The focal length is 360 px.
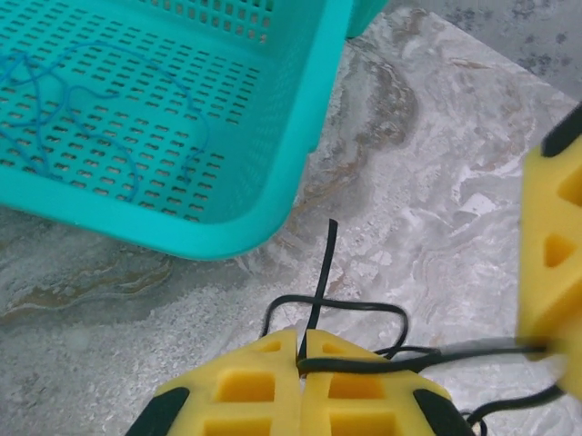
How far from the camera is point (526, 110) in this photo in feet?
1.237

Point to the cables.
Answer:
[325, 268]

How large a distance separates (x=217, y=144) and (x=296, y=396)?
231 millimetres

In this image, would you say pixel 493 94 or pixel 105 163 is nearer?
pixel 105 163

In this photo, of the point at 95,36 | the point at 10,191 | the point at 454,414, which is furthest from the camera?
the point at 95,36

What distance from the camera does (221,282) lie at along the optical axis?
22.5 cm

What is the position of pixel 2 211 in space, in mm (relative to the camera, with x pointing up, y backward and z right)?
(4, -214, -178)

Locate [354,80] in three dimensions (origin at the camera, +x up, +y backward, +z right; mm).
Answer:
(131, -338, 56)

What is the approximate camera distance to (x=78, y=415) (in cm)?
17.9

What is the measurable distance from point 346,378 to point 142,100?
0.869 feet

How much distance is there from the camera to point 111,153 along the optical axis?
24.4cm

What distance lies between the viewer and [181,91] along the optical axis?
11.09 inches

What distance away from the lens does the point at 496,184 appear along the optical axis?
1.042 feet

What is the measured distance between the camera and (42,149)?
0.234m

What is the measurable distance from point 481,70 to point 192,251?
0.403m

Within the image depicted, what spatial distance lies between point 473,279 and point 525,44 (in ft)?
1.247

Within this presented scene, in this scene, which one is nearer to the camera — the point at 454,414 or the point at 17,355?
the point at 454,414

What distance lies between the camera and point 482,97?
1.214 feet
